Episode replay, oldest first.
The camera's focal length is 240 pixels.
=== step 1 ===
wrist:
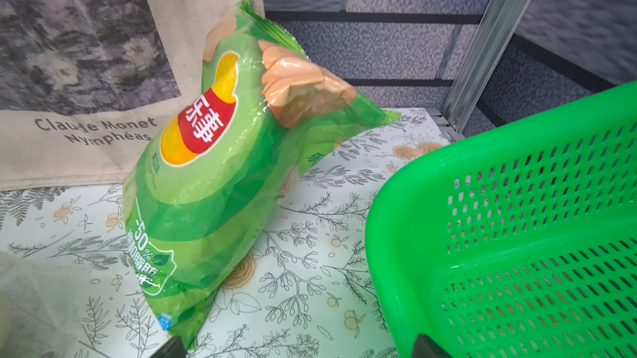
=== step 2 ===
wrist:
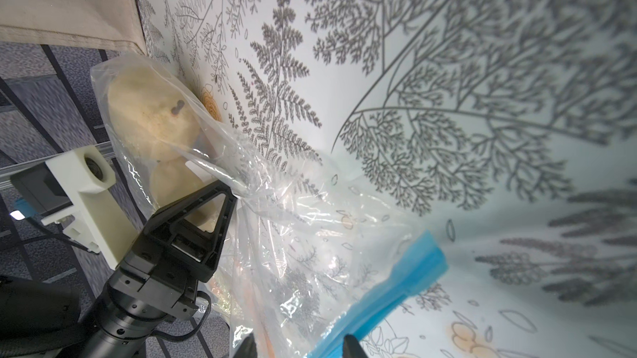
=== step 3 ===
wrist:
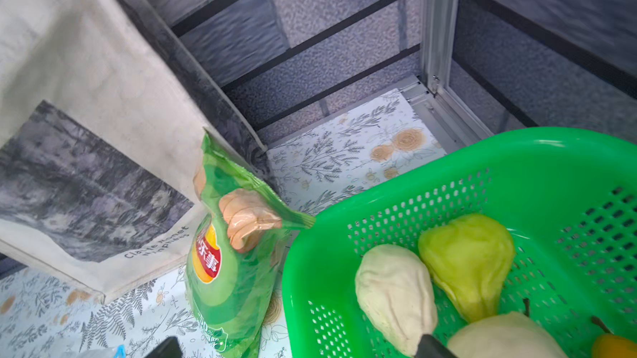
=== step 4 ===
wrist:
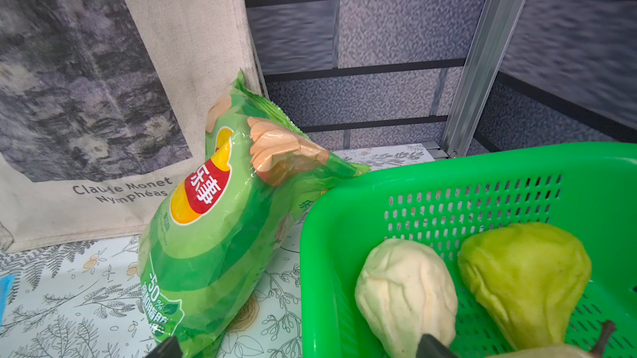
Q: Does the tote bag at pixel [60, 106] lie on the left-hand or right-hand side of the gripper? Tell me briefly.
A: My answer: left.
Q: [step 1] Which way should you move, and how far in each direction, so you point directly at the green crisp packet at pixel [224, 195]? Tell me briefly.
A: About 4.3 cm left and 3.2 cm up.
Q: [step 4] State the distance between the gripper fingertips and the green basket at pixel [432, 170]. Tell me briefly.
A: That's about 14.7 cm.
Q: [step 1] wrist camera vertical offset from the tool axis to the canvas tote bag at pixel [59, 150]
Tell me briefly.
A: It's 2.7 cm up.
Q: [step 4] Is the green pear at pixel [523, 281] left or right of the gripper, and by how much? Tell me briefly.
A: Looks like 14.2 cm right.
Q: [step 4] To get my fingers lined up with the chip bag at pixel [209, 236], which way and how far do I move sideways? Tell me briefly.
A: 5.6 cm left, roughly.
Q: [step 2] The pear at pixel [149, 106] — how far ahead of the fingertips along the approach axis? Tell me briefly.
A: Looks like 14.4 cm.
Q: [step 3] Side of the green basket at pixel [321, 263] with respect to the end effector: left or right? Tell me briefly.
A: From what I can see, right.
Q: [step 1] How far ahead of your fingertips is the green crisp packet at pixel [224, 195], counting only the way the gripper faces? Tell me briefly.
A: Around 6.7 cm to go.
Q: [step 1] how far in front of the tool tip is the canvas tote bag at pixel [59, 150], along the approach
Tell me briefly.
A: 19.2 cm more.
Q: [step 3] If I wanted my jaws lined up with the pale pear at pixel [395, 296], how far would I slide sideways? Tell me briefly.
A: 8.1 cm right or so.
